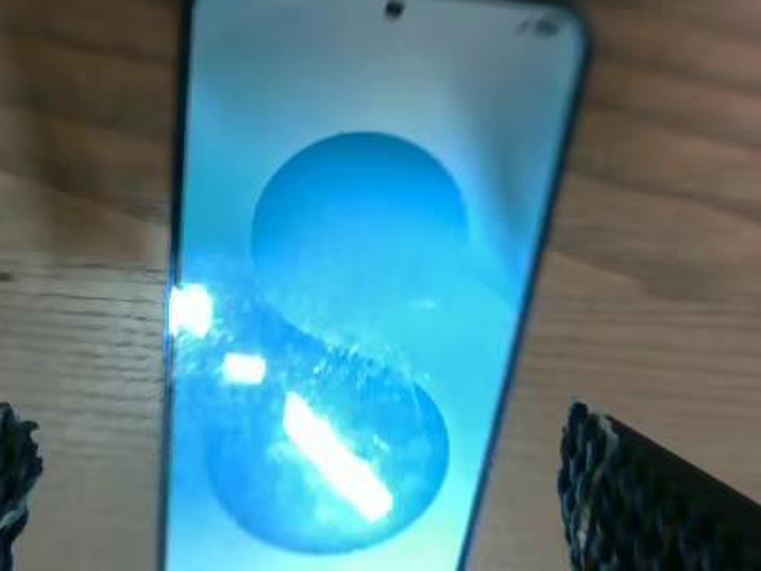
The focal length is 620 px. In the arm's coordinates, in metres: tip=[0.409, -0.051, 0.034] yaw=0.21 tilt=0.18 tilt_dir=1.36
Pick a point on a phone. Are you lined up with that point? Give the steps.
Phone: pixel (380, 90)
Where the gripper would land: (286, 344)
Error right in the picture ≈ 0.017 m
Error up in the picture ≈ 0.053 m
Picture right, in the arm's axes = (cos(yaw), sin(yaw)) = (cos(0.21), sin(0.21)) = (0.978, 0.208)
Picture up, in the arm's axes = (-sin(yaw), cos(yaw)) = (-0.208, 0.978)
Move = error right × picture right + error up × picture up = 0.017 × (0.978, 0.208) + 0.053 × (-0.208, 0.978) = (0.006, 0.055) m
New position = tip + move = (0.409, -0.051) + (0.006, 0.055) = (0.415, 0.004) m
Distance to move = √(0.006² + 0.055²) = 0.055 m
Lined up (within 0.02 m)? 0.055 ≥ 0.02, so no
